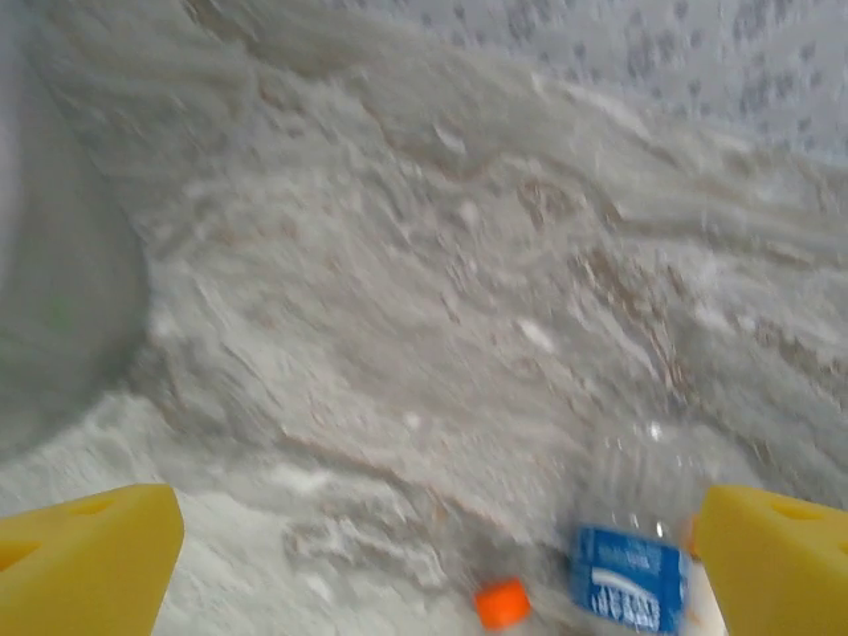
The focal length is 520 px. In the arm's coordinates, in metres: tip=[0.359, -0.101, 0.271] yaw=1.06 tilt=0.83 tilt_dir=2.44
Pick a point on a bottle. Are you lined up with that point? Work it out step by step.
Bottle: at (640, 496)
Spot straight below the gripper: (356, 516)
Offset right in the image: about 0.190 m
Offset up in the image: about 0.013 m
Image right, in the arm's axes = (cos(yaw), sin(yaw)) = (cos(1.06), sin(1.06)) = (0.489, 0.872)
Image up, in the arm's axes = (-sin(yaw), cos(yaw)) = (-0.872, 0.489)
Move = offset right * image right + offset up * image up = 0.190 * (0.489, 0.872) + 0.013 * (-0.872, 0.489) = (0.082, 0.172) m
Goal = tip + move = (0.359, -0.101) + (0.082, 0.172) = (0.441, 0.071) m
Distance to move = sqrt(0.082^2 + 0.172^2) = 0.191 m
Lined up (within 0.02 m)? 0.191 >= 0.02, so no
